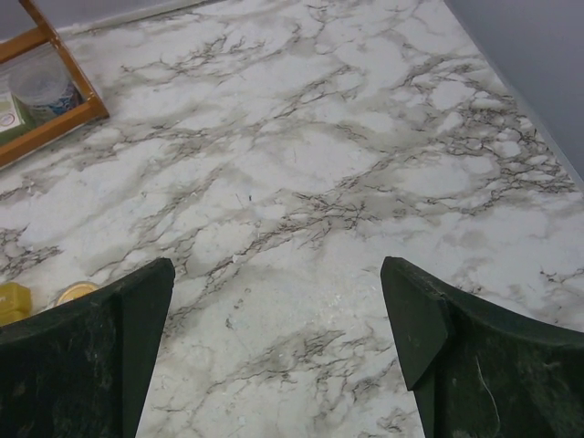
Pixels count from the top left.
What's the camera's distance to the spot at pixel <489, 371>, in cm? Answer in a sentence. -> The distance from the camera to the spot at pixel <489, 371> is 7.2cm.
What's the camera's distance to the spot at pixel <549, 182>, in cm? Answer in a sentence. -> The distance from the camera to the spot at pixel <549, 182> is 38.9cm.
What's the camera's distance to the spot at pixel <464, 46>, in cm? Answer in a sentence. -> The distance from the camera to the spot at pixel <464, 46> is 47.2cm.
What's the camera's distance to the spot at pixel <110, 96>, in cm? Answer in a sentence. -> The distance from the camera to the spot at pixel <110, 96> is 46.4cm.
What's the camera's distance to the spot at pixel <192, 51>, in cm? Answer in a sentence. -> The distance from the camera to the spot at pixel <192, 51> is 48.9cm.
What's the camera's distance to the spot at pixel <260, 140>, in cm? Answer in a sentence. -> The distance from the camera to the spot at pixel <260, 140> is 42.6cm.
